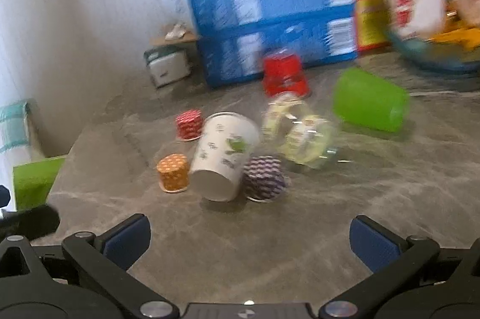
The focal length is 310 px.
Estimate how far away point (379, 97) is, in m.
0.36
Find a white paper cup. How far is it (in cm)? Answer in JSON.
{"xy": [224, 156], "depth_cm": 32.0}
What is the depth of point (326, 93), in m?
0.51
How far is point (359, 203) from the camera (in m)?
0.29
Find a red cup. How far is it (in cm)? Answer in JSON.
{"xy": [285, 76], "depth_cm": 49.2}
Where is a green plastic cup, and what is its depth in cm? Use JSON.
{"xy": [370, 105], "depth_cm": 36.5}
